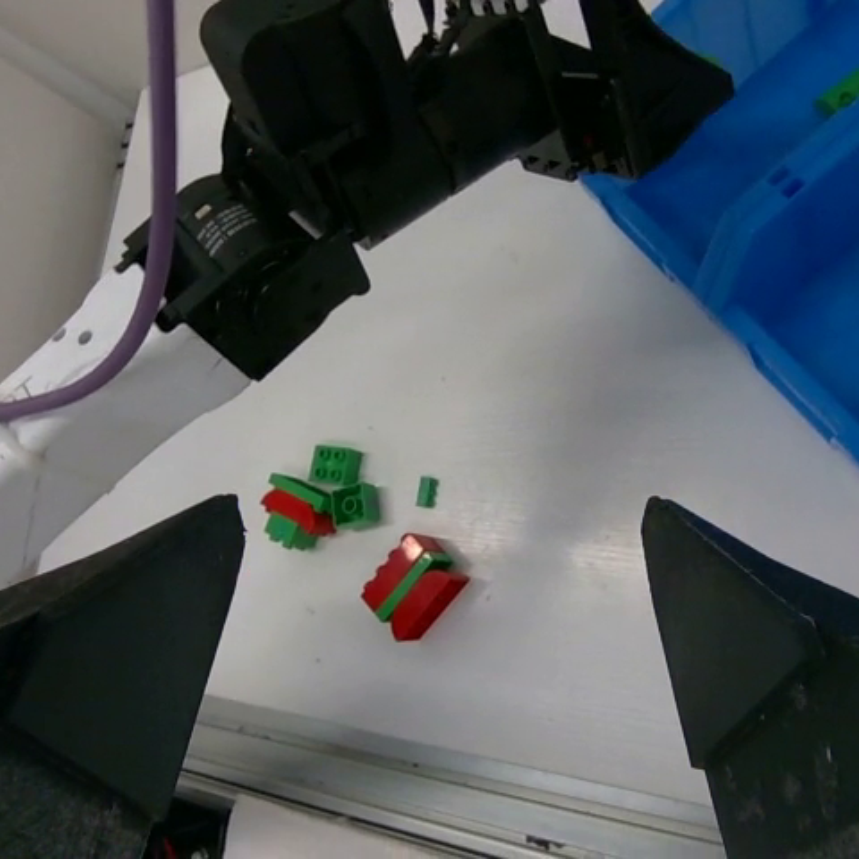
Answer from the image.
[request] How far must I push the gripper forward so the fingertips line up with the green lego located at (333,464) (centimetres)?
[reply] About 27.0 cm, forward only.
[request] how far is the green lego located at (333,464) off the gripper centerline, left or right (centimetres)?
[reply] 10.7 cm left, more or less.
